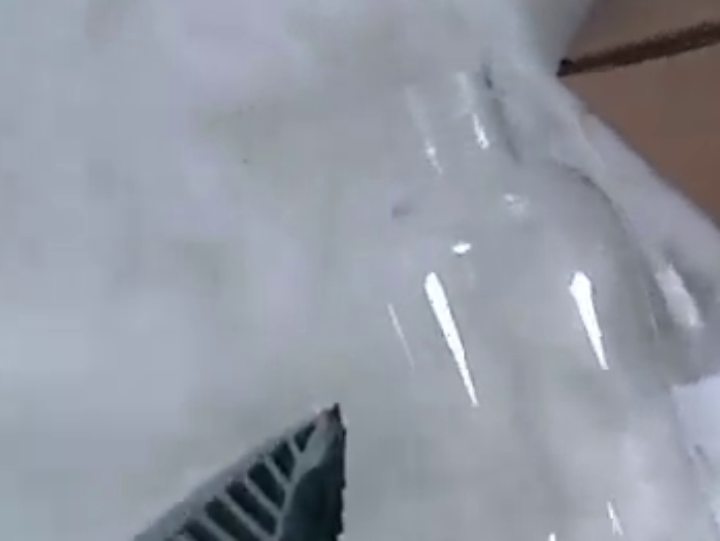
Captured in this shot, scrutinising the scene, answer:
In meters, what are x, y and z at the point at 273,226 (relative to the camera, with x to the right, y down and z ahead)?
(-0.015, -0.007, 0.157)

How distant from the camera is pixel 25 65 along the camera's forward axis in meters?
0.145

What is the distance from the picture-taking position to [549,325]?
0.175 meters

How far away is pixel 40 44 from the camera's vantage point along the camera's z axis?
145 millimetres

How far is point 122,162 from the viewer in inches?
5.88

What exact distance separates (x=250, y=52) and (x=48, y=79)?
32 mm

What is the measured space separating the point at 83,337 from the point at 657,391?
0.360 ft

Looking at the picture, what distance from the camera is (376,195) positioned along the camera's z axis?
16.3cm

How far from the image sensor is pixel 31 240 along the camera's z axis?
0.146 meters

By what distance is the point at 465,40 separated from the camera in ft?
0.549

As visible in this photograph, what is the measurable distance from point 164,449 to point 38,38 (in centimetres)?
6.7

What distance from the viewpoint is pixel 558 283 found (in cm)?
17.5

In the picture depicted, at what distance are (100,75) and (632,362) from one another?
11.1 cm

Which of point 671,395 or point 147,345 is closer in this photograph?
point 147,345

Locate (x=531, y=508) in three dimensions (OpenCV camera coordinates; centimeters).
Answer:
(3.3, 4.6, 17.6)

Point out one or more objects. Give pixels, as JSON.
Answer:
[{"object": "clear bottle", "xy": [522, 455]}]
